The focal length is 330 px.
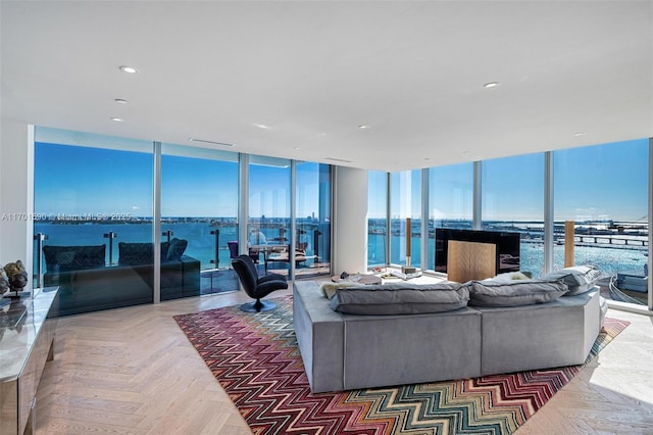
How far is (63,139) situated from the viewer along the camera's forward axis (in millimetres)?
4410

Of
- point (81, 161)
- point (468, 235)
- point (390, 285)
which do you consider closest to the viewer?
point (390, 285)

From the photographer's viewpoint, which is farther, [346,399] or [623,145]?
[623,145]

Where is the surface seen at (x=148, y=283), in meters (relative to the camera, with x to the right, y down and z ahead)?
(-2.71, 1.00, 5.04)

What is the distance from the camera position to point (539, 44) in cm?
196

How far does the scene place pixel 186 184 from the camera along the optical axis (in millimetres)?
5395

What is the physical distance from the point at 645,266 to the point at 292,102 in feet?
18.0

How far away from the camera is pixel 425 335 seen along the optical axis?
2562 millimetres

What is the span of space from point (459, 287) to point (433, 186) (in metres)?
4.96

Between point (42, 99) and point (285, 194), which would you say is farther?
point (285, 194)

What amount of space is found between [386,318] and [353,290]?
32 cm

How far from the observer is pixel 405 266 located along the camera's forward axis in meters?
7.84

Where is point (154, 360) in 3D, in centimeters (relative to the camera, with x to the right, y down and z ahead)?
(-158, 132, 305)

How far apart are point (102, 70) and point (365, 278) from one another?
4.14m

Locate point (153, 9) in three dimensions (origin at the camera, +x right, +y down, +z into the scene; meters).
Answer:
(-0.88, -1.05, 1.68)

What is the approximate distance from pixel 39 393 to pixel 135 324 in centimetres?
158

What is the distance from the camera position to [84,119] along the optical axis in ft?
11.9

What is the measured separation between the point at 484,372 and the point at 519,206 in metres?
4.24

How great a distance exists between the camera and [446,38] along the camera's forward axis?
1.91 metres

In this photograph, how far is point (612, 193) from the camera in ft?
16.6

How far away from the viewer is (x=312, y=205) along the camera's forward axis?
698cm

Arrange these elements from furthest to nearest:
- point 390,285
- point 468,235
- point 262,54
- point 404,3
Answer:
point 468,235
point 390,285
point 262,54
point 404,3
